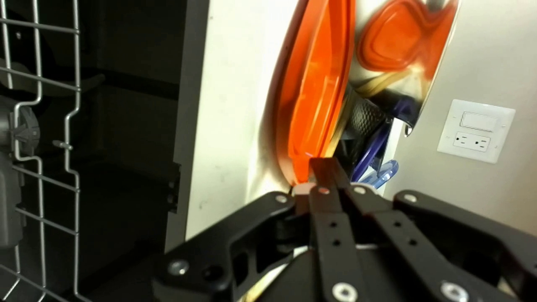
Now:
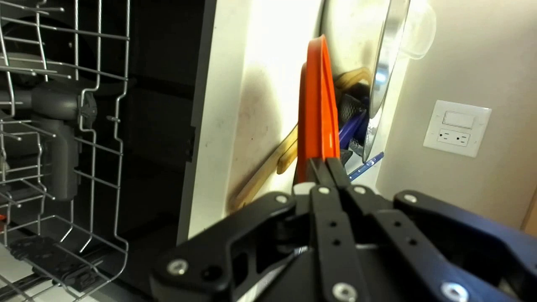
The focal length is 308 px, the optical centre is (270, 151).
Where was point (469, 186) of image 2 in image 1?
[488, 195]
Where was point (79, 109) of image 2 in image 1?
[11, 131]
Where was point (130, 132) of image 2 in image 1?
[100, 136]
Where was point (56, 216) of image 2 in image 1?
[0, 265]
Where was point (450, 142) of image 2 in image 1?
[468, 147]
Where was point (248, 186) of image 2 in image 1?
hidden
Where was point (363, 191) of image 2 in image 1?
on the gripper
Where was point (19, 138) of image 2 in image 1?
out of view
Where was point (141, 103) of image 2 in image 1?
[111, 104]
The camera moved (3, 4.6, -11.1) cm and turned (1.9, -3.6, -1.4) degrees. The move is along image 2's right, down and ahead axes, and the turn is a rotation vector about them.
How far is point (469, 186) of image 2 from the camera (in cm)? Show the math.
Match in image 1: (488, 195)
Lens distortion: small
Without the rotation = (488, 195) rotated by (-1.9, 3.6, 1.4) degrees = (518, 214)
Disparity in x = 518 - 469 = 49 px
Pixels from centre = 518 - 270 = 248 px
Depth = (focal length * move right - pixels from centre * move ahead) / disparity = (308 * 3 - 248 * (-11.1)) / 49 = (924 - (-2752.8)) / 49 = 3676.8 / 49 = 75.0 cm
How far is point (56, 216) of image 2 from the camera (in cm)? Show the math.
Match in image 1: (0, 265)
Lens distortion: small
Without the rotation = (0, 265) rotated by (-1.9, 3.6, 1.4) degrees = (27, 264)
Disparity in y = 264 - 216 = 48 px
Pixels from centre = 264 - 151 = 113 px
Depth = (focal length * move down - pixels from centre * move ahead) / disparity = (308 * 4.6 - 113 * (-11.1)) / 48 = (1416.8 - (-1254.3)) / 48 = 2671.1 / 48 = 55.6 cm
